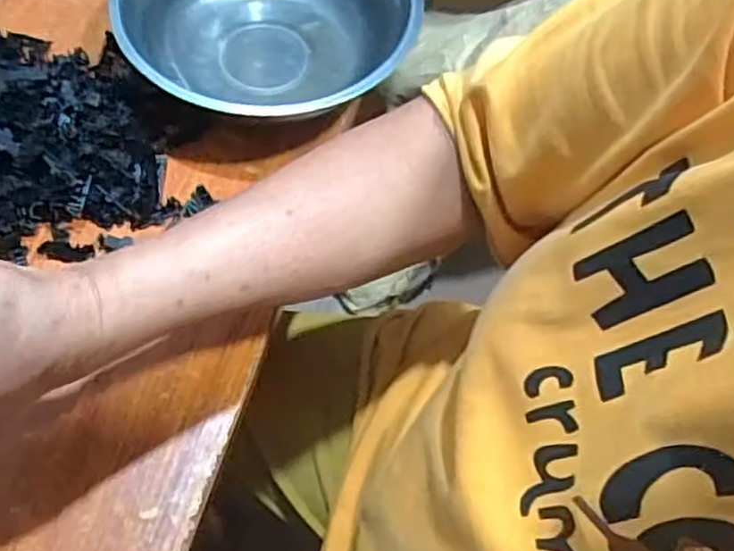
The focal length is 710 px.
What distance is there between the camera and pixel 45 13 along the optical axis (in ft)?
1.708

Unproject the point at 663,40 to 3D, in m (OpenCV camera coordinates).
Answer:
(0.099, -0.082, 0.275)

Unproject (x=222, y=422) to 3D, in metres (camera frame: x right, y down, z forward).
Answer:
(-0.083, 0.083, 0.393)

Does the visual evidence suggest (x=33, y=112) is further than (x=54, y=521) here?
Yes

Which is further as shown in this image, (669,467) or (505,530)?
(505,530)

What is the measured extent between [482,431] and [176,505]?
0.174 meters

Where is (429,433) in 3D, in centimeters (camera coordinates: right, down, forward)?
(2.7, 7.6, 35.5)

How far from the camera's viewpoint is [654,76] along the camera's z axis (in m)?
0.278

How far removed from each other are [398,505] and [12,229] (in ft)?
0.914

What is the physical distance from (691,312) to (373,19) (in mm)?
357

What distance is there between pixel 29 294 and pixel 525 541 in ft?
0.686

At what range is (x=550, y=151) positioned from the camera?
32.2cm

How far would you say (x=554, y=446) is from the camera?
0.911ft

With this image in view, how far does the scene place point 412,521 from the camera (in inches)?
13.17

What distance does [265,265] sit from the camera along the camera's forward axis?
0.328 m

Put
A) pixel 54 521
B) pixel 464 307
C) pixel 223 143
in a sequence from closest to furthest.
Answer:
pixel 54 521, pixel 223 143, pixel 464 307

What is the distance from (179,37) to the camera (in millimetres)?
517

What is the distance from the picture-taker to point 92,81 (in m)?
0.475

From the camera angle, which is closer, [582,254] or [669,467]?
[669,467]

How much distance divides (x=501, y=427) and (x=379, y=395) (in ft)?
0.637

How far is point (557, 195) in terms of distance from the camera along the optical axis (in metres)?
0.332

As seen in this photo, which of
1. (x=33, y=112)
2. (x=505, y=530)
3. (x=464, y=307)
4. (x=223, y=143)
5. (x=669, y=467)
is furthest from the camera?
(x=464, y=307)

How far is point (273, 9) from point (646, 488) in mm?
438
